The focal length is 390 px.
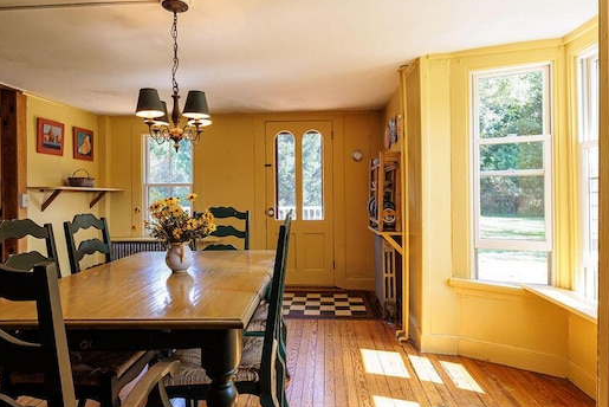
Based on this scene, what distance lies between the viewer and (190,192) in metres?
5.11

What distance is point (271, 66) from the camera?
320 cm

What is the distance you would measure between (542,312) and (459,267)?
58cm

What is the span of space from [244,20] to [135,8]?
601 millimetres

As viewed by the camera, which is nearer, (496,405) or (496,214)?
(496,405)

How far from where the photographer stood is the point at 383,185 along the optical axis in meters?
3.61

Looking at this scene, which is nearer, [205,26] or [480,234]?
[205,26]

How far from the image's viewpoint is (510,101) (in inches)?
110

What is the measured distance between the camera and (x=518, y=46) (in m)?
2.69

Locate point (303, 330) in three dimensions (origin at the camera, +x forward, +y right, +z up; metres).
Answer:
(3.49, -0.01, -1.12)

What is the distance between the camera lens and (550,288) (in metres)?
2.59

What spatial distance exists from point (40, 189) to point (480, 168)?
424 centimetres

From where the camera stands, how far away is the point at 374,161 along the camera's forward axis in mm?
3938

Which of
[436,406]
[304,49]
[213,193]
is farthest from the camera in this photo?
[213,193]

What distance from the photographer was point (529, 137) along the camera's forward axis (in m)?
2.71

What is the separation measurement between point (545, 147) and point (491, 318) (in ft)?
4.09

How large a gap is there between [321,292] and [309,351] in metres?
1.86

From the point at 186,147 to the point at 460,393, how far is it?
4.15 metres

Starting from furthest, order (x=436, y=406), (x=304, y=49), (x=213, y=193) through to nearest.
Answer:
(x=213, y=193) → (x=304, y=49) → (x=436, y=406)

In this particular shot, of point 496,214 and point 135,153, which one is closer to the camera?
point 496,214

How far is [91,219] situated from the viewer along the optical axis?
253 centimetres

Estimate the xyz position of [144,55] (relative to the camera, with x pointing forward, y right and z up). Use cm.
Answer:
(288, -119, 110)

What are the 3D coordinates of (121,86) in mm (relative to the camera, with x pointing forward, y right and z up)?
(3743, -1772, 1126)
